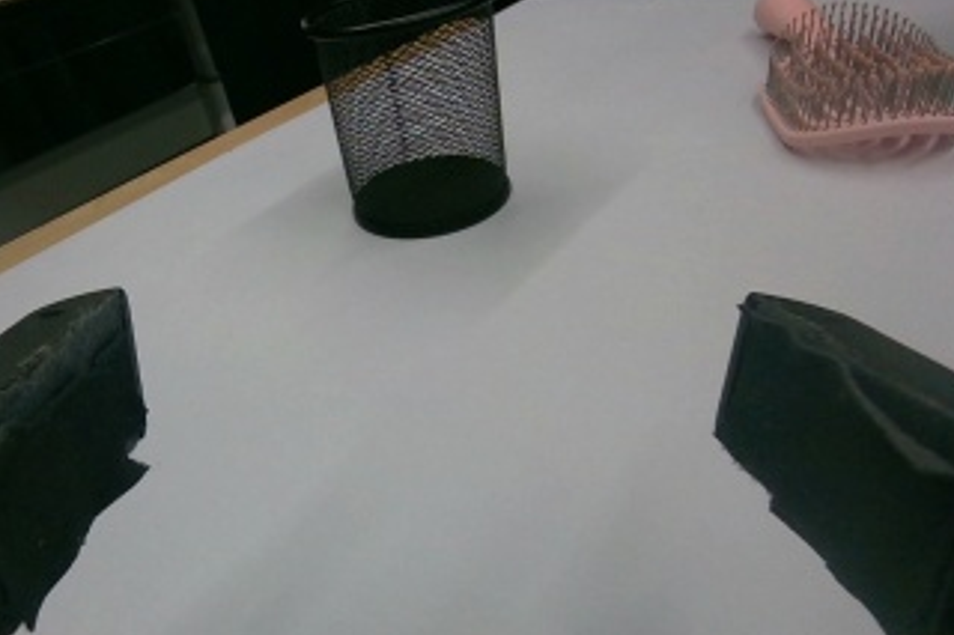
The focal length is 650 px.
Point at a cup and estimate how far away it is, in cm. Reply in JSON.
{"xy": [421, 114], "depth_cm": 28.7}
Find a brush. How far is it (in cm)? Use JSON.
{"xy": [869, 79], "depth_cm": 30.5}
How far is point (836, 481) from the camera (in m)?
0.074
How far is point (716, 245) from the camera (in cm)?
26.8
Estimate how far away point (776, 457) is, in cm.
8.4
